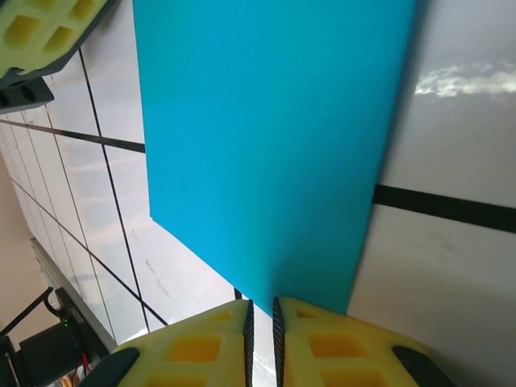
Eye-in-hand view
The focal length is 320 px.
Going by the hand-eye camera, the hand must shift toward the teal paper located at (268, 94) up.
The teal paper located at (268, 94) appears at a camera distance of 72 millimetres.
